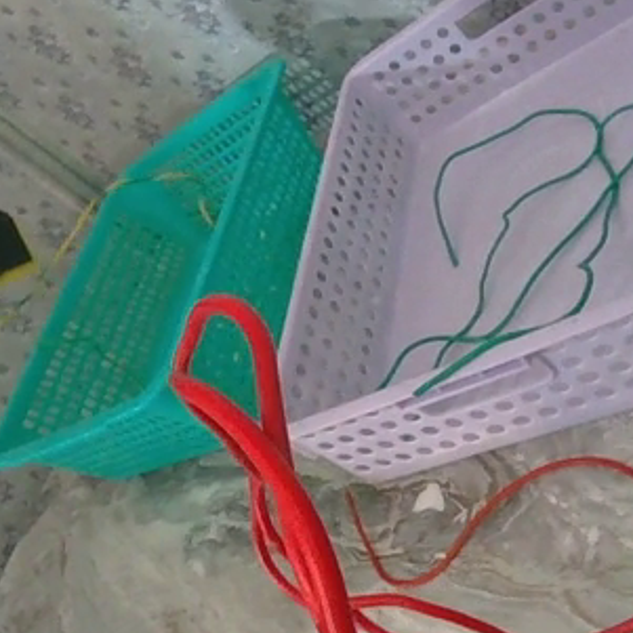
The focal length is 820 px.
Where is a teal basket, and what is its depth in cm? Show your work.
Pixel: (244, 188)
Endpoints: (94, 473), (283, 69)
Size in pixels = sqrt((283 - 94)**2 + (473 - 69)**2) = 446 px
True size ~ 35.8 cm
Depth = focal length * true size / size in pixels = 820 * 35.8 / 446 = 65.8 cm
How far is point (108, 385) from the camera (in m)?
0.750
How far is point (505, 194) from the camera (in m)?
0.541
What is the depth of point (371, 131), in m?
0.610
